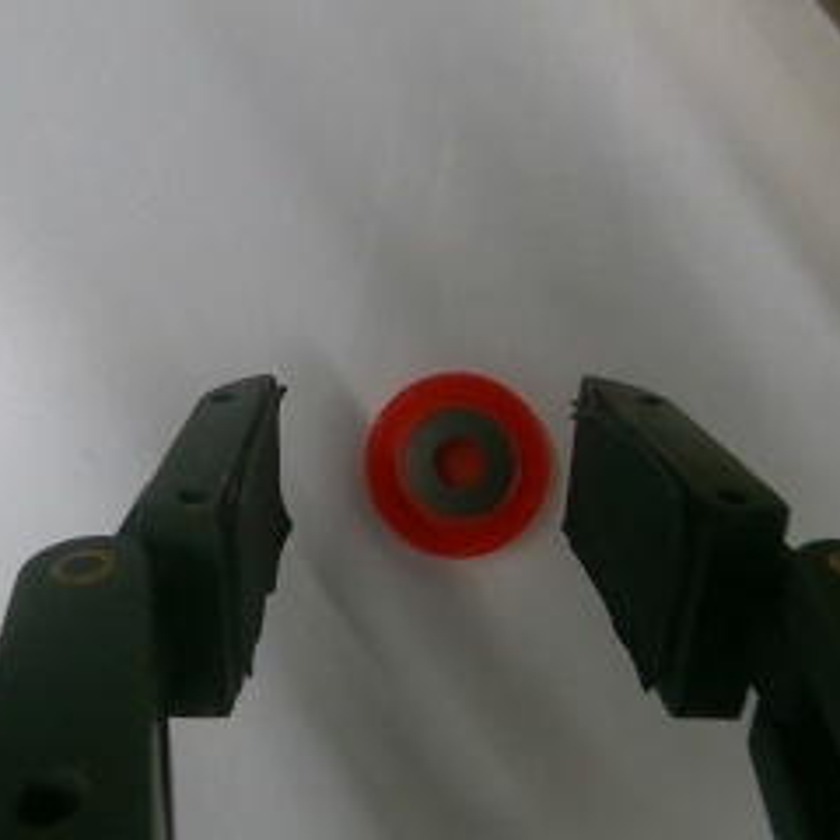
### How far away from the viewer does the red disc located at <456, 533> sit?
~0.120 m

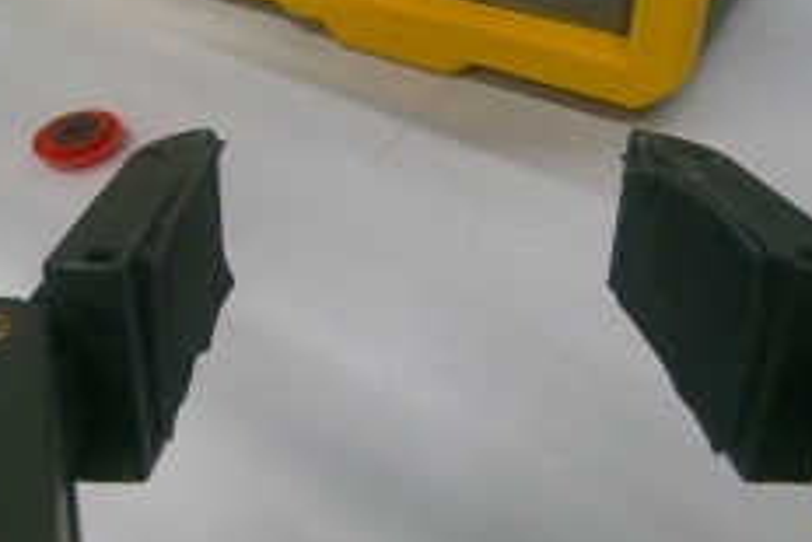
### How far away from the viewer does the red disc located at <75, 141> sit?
~0.251 m

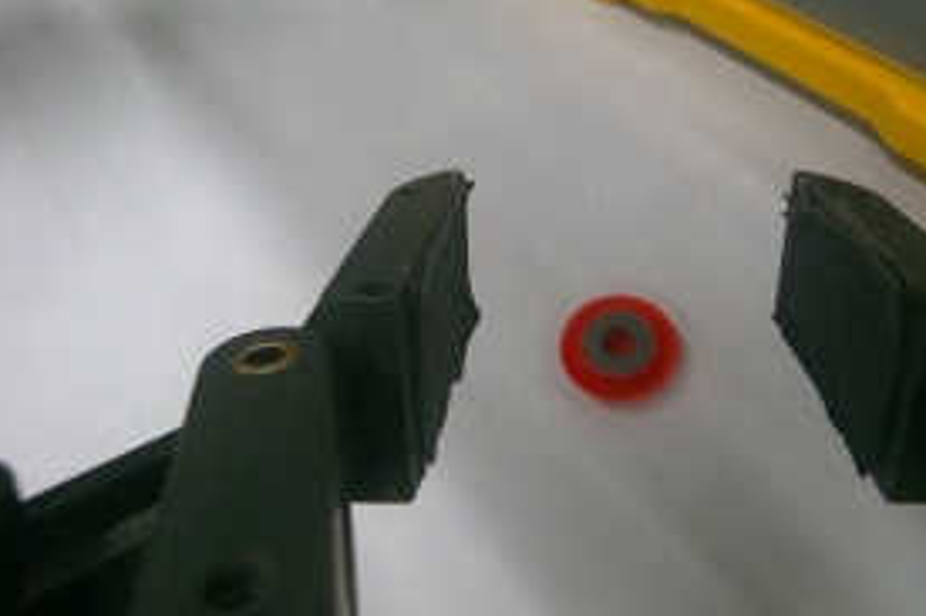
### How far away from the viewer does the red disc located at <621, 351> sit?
~0.182 m

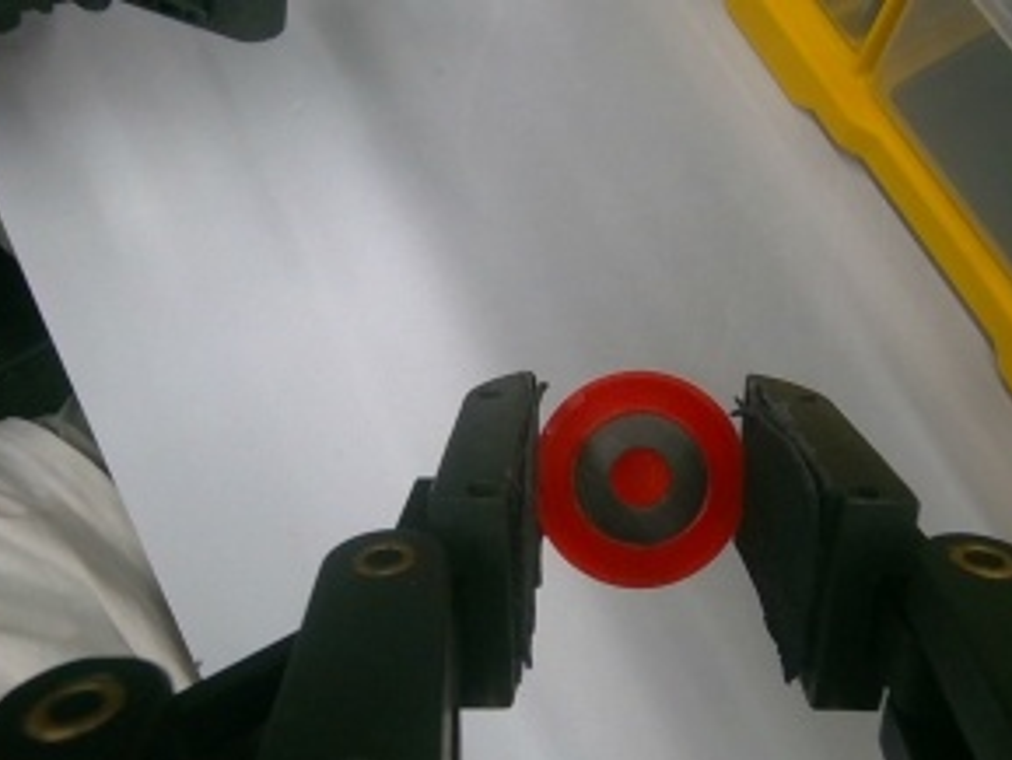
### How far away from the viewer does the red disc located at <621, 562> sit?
~0.087 m

